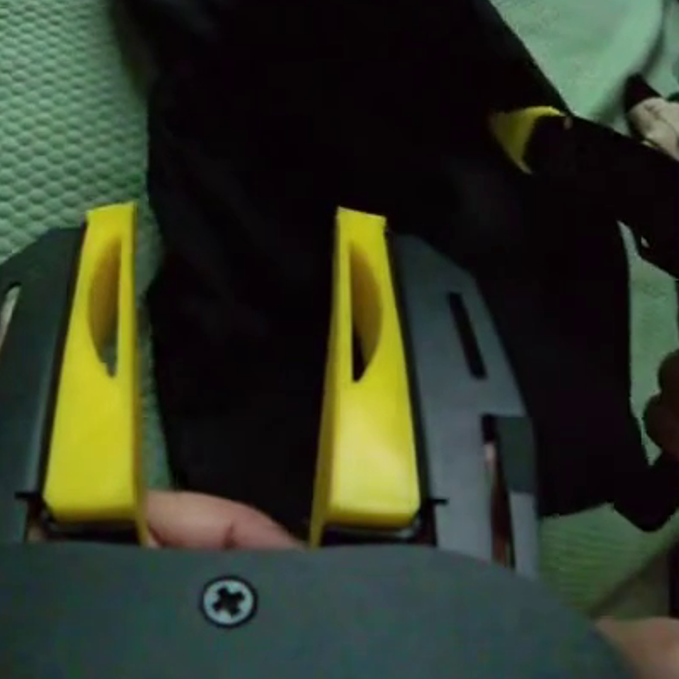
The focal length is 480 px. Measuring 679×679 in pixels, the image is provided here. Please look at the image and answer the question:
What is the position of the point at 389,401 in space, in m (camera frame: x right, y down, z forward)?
(0.009, 0.011, 0.083)

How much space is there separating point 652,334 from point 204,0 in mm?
348

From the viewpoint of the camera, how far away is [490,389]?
0.286ft

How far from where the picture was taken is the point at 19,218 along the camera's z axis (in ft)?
0.435

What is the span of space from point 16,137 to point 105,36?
0.061m

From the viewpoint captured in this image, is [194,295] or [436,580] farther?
[194,295]

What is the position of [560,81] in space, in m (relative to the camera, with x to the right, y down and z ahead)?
(0.180, -0.187, 0.321)

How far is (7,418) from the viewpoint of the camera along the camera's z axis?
0.216 ft

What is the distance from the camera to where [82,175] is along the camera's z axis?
0.146m

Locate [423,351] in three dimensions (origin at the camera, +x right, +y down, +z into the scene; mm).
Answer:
(16, 2, 91)

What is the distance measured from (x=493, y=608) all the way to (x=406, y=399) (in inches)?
1.46

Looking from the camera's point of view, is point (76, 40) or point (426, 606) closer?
point (426, 606)

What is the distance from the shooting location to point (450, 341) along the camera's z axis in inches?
3.66

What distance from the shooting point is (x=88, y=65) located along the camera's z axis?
0.148 m

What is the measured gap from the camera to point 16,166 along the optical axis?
0.132m

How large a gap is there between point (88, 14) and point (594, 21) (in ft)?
1.586

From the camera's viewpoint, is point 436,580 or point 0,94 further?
point 0,94

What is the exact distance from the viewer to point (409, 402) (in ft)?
0.275

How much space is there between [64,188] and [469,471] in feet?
0.495

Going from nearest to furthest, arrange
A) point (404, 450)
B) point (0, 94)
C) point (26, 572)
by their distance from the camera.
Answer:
point (26, 572) → point (404, 450) → point (0, 94)

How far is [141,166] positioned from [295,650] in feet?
0.535

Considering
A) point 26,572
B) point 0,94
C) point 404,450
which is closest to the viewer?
point 26,572

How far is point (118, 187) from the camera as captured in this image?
0.505ft
